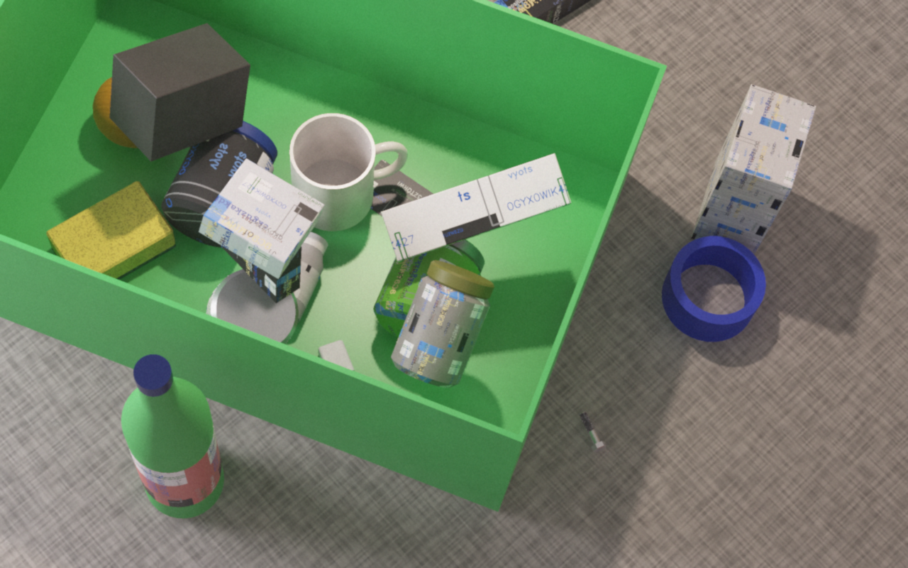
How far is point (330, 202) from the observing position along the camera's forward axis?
63.48 inches

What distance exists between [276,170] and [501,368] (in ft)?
1.04

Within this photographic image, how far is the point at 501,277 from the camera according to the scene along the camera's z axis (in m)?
1.67

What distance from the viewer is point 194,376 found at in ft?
5.09

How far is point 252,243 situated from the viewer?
4.741ft

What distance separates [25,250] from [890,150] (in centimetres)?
92.4

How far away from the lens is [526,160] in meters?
1.72

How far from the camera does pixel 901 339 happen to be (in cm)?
167.2

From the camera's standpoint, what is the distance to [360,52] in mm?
1704

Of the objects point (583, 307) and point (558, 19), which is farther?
point (558, 19)

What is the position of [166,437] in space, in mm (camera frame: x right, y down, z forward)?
(-241, 129, 1357)

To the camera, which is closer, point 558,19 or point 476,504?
point 476,504

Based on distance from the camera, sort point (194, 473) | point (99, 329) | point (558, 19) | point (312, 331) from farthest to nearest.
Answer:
point (558, 19), point (312, 331), point (99, 329), point (194, 473)

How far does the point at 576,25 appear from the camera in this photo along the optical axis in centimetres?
179.7

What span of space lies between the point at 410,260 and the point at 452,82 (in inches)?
8.69

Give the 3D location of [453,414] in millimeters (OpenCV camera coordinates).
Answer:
(0, 110, 1375)

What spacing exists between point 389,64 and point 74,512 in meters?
0.56

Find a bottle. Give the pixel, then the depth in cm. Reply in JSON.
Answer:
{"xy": [172, 440], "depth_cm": 136.2}

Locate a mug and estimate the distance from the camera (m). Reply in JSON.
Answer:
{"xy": [338, 163], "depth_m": 1.700}
